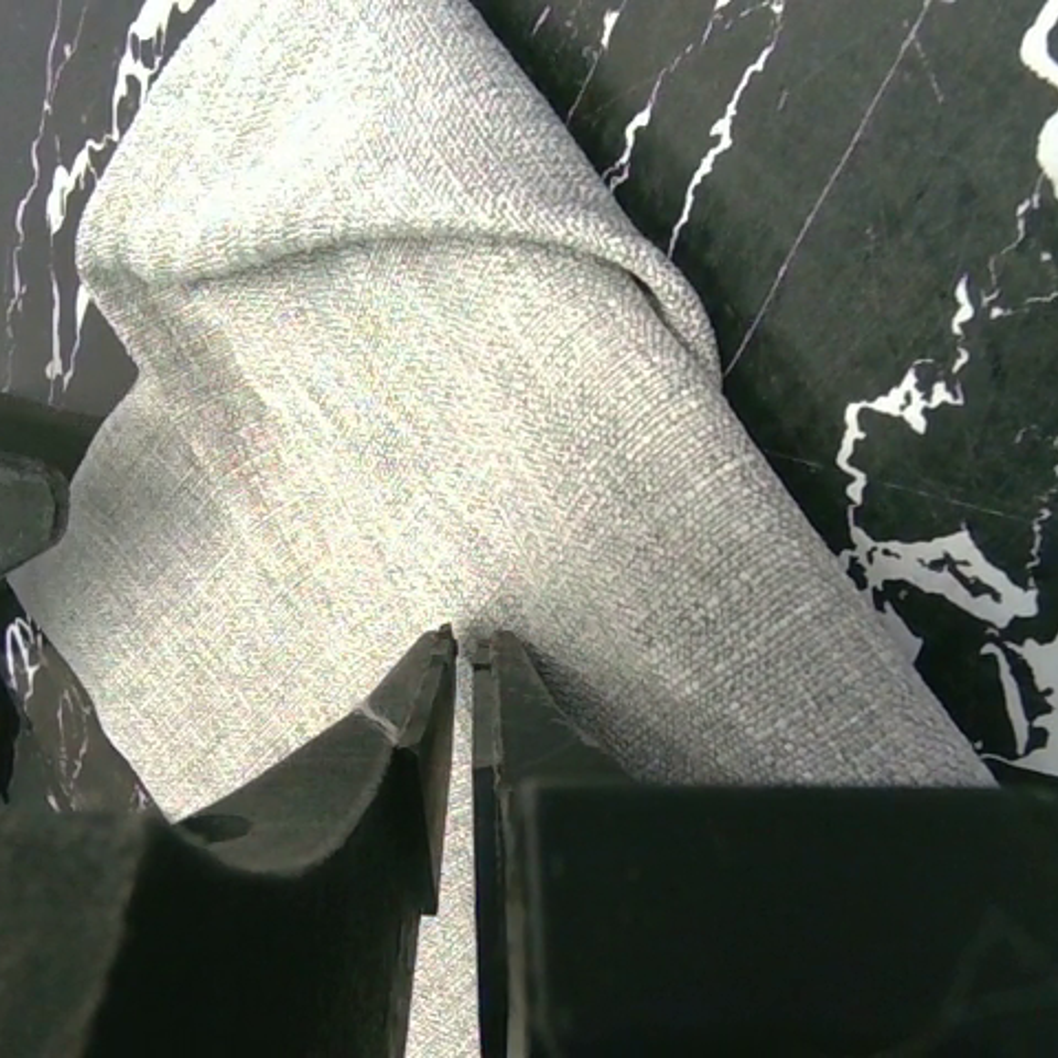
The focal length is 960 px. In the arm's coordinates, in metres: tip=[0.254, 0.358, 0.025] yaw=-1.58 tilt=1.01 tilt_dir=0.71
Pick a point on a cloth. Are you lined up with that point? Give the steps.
Cloth: at (419, 441)
Going straight down, the gripper lands at: (513, 636)
Offset right in the picture ≈ -0.010 m
Offset up in the picture ≈ 0.032 m
Picture right, in the arm's axes = (cos(yaw), sin(yaw)) = (cos(-1.58), sin(-1.58)) = (-0.009, -1.000)
Picture up, in the arm's axes = (-sin(yaw), cos(yaw)) = (1.000, -0.009)
Move = offset right × picture right + offset up × picture up = -0.010 × (-0.009, -1.000) + 0.032 × (1.000, -0.009) = (0.032, 0.010) m
New position = tip + move = (0.254, 0.358) + (0.032, 0.010) = (0.286, 0.368) m
Length of the move = √(0.032² + 0.010²) = 0.034 m
Lined up (within 0.02 m)? 0.034 ≥ 0.02, so no
